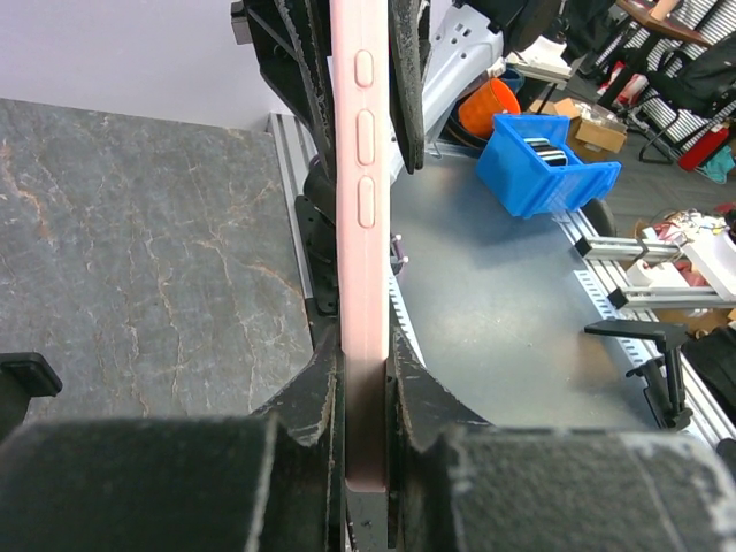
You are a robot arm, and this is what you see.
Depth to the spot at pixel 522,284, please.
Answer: 687mm
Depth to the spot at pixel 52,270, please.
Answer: 457mm
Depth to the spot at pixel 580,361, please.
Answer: 622mm
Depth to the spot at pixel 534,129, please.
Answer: 832mm
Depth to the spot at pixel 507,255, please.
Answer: 723mm
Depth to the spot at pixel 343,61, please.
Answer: 90mm
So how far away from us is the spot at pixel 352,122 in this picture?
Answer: 93mm
